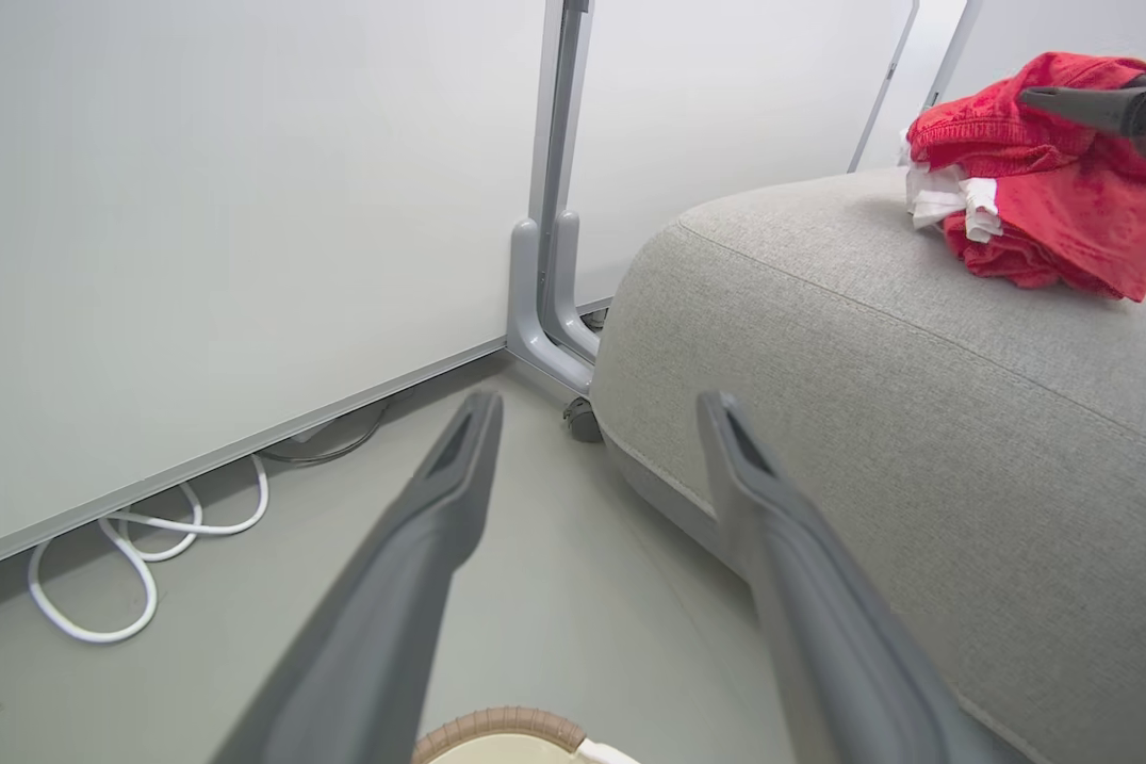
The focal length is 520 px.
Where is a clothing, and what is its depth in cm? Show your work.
Position in the image: (1044, 180)
Edge pixels: (1014, 75), (1114, 297)
Size in the image = √((1114 - 1014)² + (297 - 75)²) = 243 px
True size ≈ 16.9 cm
Distance from the camera = focal length · true size / size in the image = 520 · 16.9 / 243 = 36.2 cm
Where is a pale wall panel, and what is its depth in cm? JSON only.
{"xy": [203, 212], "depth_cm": 38.4}
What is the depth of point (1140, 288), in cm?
32.9
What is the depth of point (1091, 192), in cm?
34.4
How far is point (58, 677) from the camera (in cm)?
37.2
